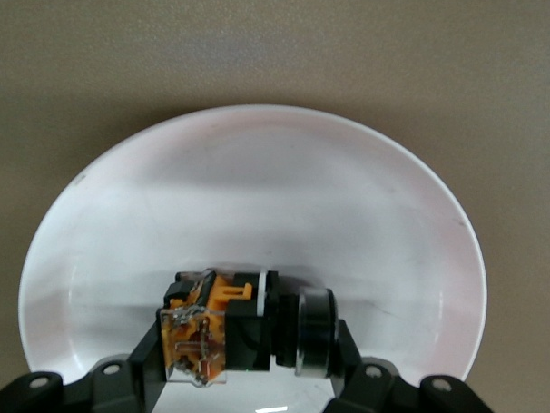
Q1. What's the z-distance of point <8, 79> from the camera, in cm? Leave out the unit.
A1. 12.2

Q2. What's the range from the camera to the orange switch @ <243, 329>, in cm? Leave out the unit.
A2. 12.5

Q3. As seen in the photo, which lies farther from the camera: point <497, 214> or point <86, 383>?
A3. point <497, 214>

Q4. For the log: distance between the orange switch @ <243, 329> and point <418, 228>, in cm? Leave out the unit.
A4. 7.9

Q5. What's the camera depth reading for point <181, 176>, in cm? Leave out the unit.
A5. 13.2

